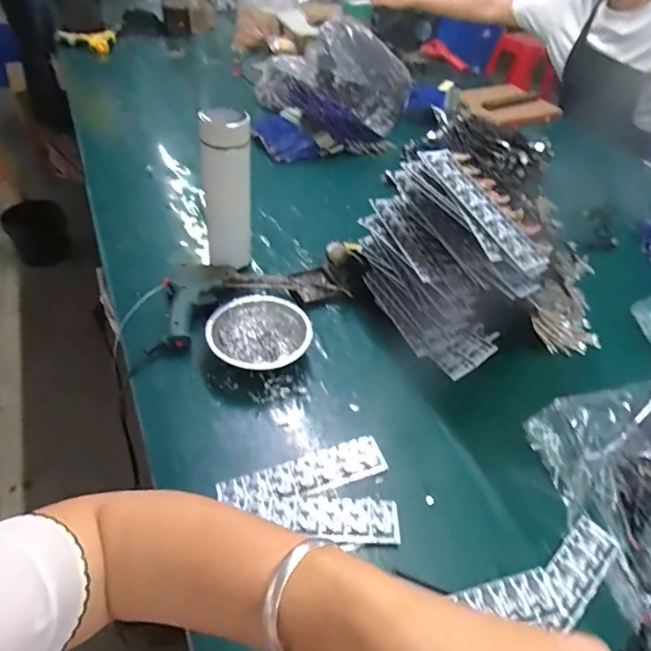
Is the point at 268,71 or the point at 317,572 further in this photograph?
the point at 268,71

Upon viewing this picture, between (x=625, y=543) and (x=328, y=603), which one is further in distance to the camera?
(x=625, y=543)

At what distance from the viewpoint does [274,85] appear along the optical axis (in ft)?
3.87

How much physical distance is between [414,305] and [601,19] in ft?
3.63

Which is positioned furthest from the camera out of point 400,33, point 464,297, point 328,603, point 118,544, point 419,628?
point 400,33

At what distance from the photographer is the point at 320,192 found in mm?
957

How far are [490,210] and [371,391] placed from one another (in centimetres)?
25.1

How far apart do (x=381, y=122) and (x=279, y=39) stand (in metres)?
0.49

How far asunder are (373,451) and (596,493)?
0.24 metres

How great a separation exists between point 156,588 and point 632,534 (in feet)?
1.51

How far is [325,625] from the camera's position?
0.22 meters

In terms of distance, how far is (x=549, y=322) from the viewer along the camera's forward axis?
68.1 centimetres

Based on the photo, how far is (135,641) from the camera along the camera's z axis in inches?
37.05

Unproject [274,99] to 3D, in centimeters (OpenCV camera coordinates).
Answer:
(-12.5, -54.6, 119.0)

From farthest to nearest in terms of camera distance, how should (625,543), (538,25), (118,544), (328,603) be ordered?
(538,25) > (625,543) > (118,544) > (328,603)

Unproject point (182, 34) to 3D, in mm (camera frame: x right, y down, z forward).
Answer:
(-431, -876, 1481)

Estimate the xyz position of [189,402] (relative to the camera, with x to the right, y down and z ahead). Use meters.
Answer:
(-0.159, 0.090, 0.573)

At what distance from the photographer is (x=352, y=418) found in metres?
0.58

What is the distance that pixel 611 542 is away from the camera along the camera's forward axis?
0.49 metres

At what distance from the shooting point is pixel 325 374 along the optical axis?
0.62m

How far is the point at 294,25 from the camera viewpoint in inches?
58.98

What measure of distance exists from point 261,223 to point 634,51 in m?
1.08
